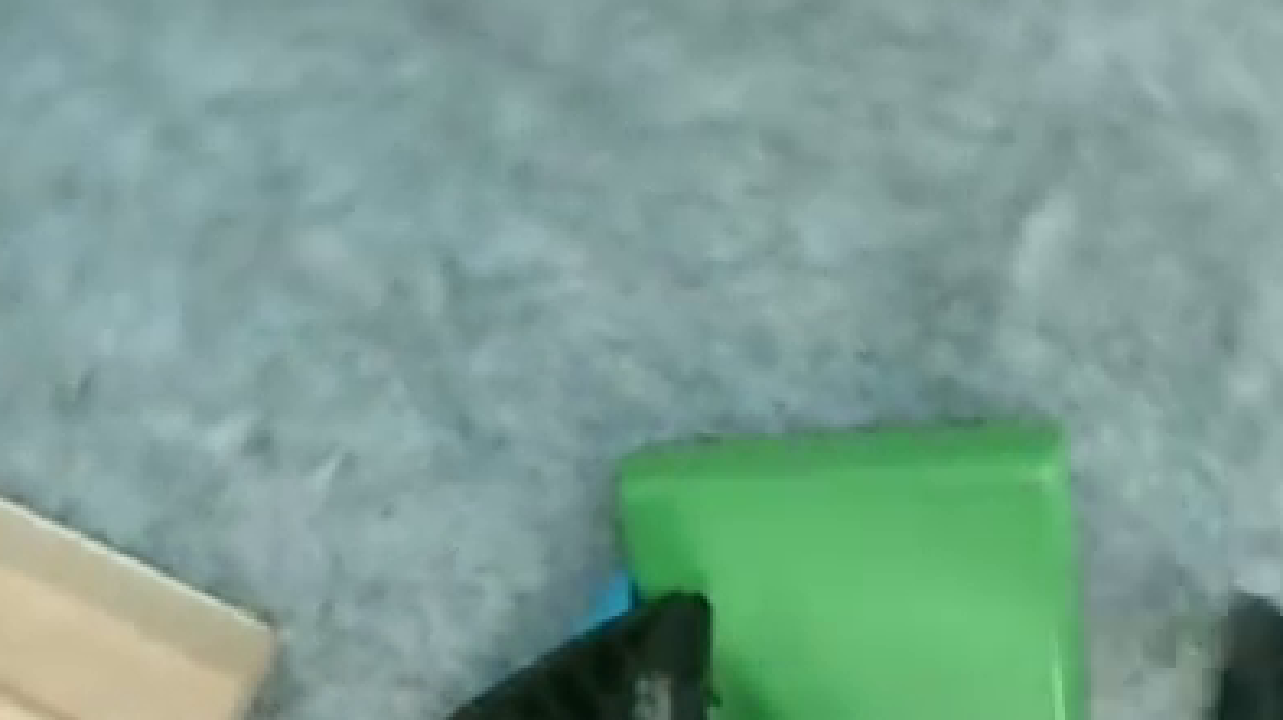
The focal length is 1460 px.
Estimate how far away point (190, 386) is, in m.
0.113
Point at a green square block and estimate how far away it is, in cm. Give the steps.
Location: (884, 575)
Endpoints: (717, 648), (1081, 626)
Span in the image = √((1081 - 717)² + (648 - 626)²) = 365 px
Real span ≈ 2.8 cm
Depth = focal length × real span / span in the image = 1460 × 2.8 / 365 = 11.2 cm
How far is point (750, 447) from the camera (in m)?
0.113
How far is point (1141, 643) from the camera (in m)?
0.121
